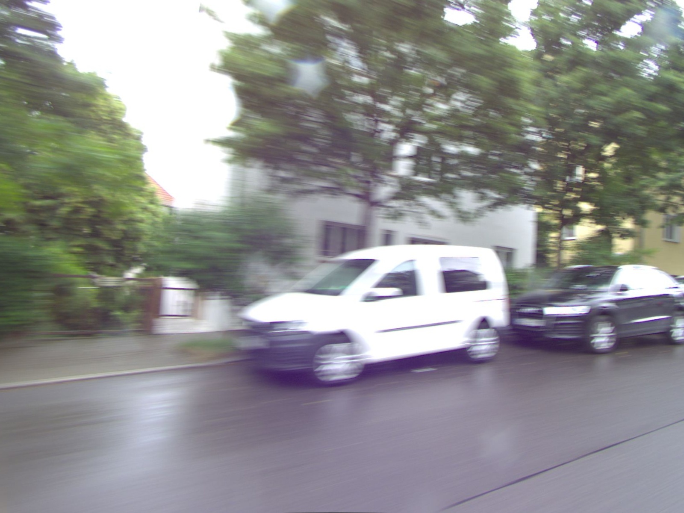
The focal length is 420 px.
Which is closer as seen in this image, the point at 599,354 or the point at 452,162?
the point at 599,354

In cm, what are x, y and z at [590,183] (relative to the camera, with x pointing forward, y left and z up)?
(1388, -813, 230)

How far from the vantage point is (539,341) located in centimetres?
823

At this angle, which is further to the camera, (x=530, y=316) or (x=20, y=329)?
(x=20, y=329)

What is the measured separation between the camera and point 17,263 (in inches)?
339

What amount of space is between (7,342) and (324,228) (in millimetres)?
9623

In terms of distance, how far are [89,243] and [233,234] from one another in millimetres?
19192

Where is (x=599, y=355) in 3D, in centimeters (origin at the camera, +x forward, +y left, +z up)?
(766, -467, -173)

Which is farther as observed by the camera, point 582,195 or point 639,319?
point 582,195

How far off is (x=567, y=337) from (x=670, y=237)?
58.8ft

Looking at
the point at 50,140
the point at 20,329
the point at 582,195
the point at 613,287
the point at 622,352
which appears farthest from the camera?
the point at 582,195

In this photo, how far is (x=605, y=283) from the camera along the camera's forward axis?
8143 mm

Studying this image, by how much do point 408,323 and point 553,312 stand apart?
3481 millimetres

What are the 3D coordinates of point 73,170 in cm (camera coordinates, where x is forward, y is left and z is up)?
(944, 606, 186)

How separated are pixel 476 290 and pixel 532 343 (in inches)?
90.4

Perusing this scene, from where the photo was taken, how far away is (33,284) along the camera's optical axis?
894cm

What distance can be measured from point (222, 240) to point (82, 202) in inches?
734

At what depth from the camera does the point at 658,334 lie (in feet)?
29.2

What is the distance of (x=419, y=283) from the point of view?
240 inches

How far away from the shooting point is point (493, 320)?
692 centimetres

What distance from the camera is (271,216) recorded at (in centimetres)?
721

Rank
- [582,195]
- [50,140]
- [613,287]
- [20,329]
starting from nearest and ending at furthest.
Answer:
[613,287] → [20,329] → [50,140] → [582,195]

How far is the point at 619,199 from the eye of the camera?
469 inches
